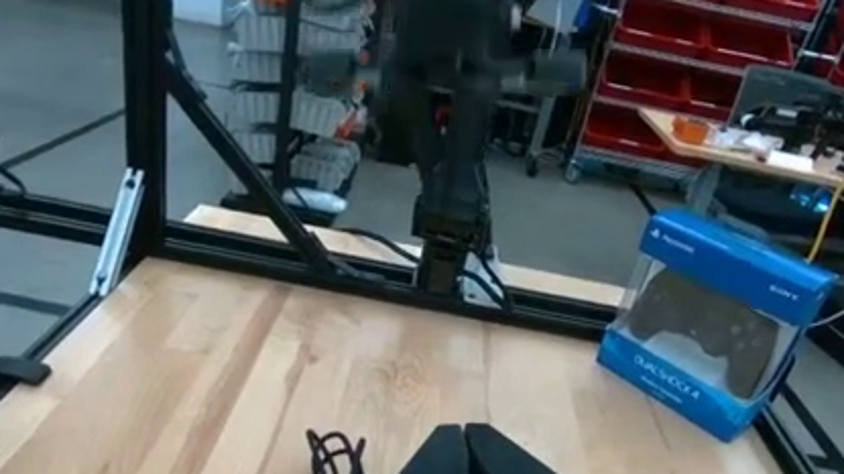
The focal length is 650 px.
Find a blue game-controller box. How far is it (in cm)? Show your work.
Location: (725, 295)
Edge pixels: (666, 403), (748, 239)
Size in pixels = sqrt((748 - 666)^2 + (403 - 239)^2) = 183 px
Real size: about 18.8 cm
Depth = focal length * real size / size in pixels = 650 * 18.8 / 183 = 66.8 cm
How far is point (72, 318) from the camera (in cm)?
66.3
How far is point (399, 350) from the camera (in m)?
0.716
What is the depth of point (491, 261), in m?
0.836
